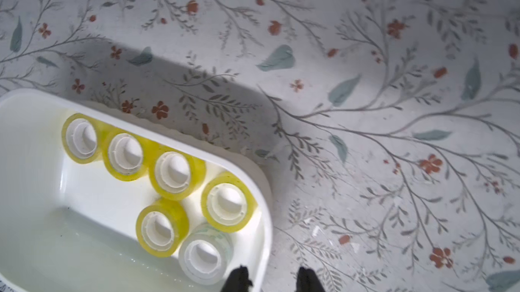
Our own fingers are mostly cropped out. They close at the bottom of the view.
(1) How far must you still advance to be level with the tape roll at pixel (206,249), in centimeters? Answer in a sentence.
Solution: In the gripper's forward direction, the gap from the tips to the tape roll at pixel (206,249) measures 11.5 cm.
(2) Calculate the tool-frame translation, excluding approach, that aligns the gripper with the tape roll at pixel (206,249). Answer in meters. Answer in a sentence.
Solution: The alignment correction needed for the tape roll at pixel (206,249) in the gripper's frame is 0.070 m to the left and 0.118 m down.
